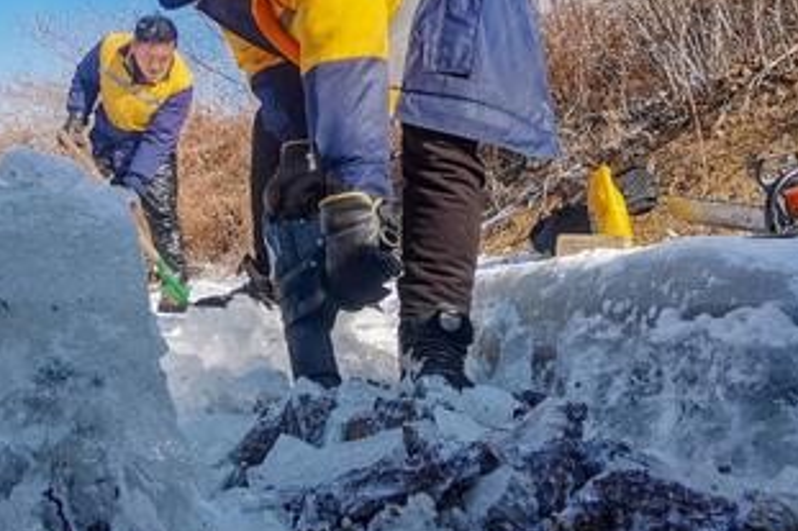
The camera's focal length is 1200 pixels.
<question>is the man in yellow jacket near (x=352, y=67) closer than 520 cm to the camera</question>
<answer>yes</answer>
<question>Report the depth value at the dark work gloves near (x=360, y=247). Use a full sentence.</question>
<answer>The dark work gloves near (x=360, y=247) is at a depth of 212.2 cm.</answer>
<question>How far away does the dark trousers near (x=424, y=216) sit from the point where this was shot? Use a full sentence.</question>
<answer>Relative to the camera, the dark trousers near (x=424, y=216) sits at a depth of 244.2 cm.</answer>
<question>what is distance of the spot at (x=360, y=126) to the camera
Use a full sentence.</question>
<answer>From the viewpoint of this photo, the spot at (x=360, y=126) is 217.8 cm away.</answer>
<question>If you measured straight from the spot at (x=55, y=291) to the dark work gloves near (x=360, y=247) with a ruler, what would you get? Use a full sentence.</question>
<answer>The distance of the spot at (x=55, y=291) from the dark work gloves near (x=360, y=247) is about 67.2 cm.</answer>
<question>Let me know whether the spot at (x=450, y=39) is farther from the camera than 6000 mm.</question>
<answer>no</answer>
